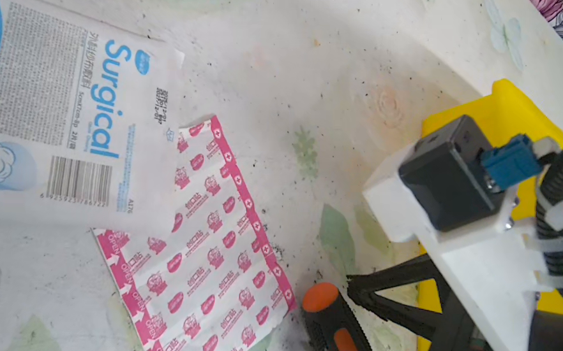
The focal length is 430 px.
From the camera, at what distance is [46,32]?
0.190m

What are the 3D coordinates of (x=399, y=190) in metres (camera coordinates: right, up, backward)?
(0.047, -0.005, -0.173)

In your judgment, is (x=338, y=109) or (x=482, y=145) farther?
(x=338, y=109)

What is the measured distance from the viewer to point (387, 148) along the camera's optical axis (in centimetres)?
35.1

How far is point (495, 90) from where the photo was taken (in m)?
0.333

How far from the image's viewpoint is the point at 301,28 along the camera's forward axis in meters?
0.309

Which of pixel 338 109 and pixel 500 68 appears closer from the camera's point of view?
pixel 338 109

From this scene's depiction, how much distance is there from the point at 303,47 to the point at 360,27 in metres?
0.078

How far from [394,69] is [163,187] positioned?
24.7 centimetres

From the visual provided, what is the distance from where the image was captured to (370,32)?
0.365m

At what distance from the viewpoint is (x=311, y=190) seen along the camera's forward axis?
289 mm

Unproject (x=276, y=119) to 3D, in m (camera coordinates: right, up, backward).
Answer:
(-0.004, 0.035, -0.279)

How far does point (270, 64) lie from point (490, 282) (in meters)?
0.179

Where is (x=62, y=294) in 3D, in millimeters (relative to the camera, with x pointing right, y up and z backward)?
(-94, -47, -185)

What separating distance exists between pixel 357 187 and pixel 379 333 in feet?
0.317

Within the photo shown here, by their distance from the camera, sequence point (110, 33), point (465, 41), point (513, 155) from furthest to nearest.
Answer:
point (465, 41), point (110, 33), point (513, 155)

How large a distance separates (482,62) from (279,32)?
12.38 inches

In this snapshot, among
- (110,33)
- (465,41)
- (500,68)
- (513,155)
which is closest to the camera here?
(513,155)

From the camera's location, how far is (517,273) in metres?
0.175

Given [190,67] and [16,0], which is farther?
[190,67]

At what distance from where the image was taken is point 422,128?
389 millimetres

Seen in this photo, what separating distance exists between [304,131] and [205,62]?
0.081m

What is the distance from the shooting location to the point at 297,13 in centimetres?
30.9
